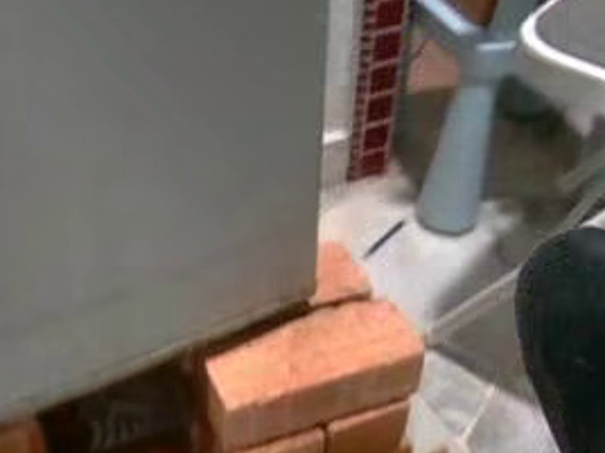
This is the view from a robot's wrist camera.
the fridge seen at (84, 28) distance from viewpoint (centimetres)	60.7
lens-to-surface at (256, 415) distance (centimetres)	83.1
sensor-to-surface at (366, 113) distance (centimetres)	131.0
